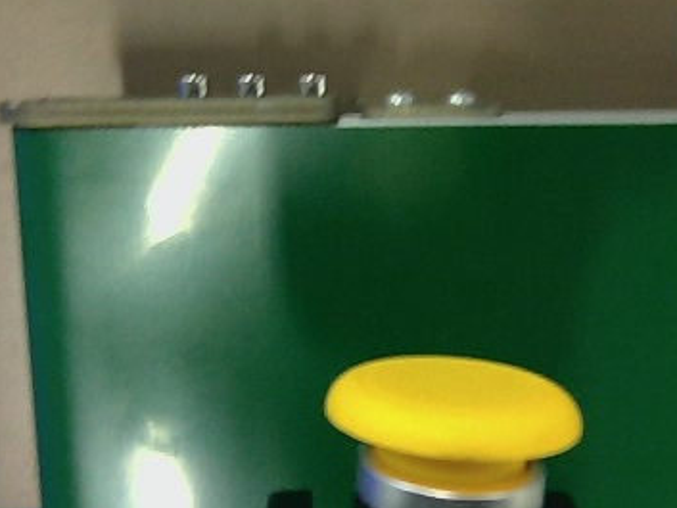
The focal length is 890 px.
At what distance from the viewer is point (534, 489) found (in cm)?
14.3

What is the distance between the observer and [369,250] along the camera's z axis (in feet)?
0.670

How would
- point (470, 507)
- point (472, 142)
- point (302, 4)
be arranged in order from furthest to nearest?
point (302, 4)
point (472, 142)
point (470, 507)

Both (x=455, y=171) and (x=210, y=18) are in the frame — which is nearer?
(x=455, y=171)

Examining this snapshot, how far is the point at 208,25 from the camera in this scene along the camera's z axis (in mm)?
265

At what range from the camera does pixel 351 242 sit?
0.204m

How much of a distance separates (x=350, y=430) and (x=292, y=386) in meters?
0.062

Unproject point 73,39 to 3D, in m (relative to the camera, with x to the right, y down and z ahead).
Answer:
(-0.080, -0.065, 0.268)

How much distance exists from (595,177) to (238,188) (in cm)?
8.1

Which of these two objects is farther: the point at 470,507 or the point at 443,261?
the point at 443,261

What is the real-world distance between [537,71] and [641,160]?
0.075 meters

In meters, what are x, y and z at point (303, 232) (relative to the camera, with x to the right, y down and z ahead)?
(-0.008, -0.005, 0.204)

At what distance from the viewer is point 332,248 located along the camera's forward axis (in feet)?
0.672

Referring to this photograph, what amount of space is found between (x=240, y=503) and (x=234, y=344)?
4.0 cm

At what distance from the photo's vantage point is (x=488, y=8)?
26.1 centimetres

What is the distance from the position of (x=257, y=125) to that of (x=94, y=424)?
8.2 centimetres

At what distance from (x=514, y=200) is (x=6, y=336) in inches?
6.97

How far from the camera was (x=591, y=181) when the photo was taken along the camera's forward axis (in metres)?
0.199

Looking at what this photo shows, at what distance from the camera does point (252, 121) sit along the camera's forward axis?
203 mm

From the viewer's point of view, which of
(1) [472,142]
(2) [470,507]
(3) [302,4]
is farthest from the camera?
(3) [302,4]

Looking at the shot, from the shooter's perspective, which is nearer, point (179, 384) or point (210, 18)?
point (179, 384)

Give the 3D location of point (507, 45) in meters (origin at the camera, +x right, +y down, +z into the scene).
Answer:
(0.051, -0.063, 0.263)

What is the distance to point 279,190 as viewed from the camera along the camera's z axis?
0.203m
